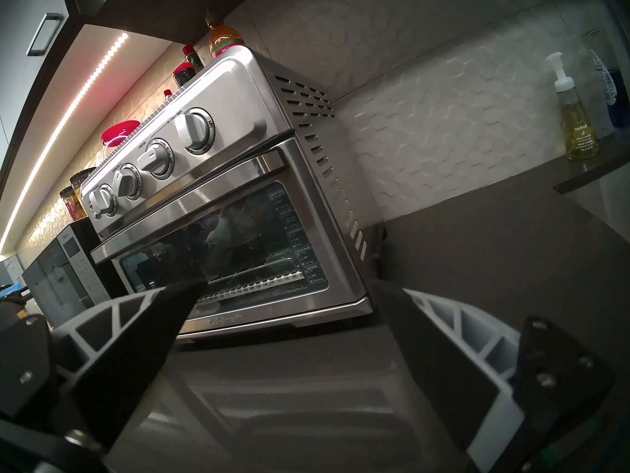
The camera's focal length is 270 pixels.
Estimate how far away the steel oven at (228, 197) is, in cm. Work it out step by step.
Physical size ≈ 31.8 cm
Edges: (157, 121), (340, 317)
Apparent size = √((340 − 157)² + (317 − 121)²) = 268 px
Distance from the camera = focal length × physical size / apparent size = 270 × 31.8 / 268 = 32.0 cm
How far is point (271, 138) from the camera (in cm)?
26.7
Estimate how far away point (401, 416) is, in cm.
19.3
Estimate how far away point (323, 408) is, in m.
0.236
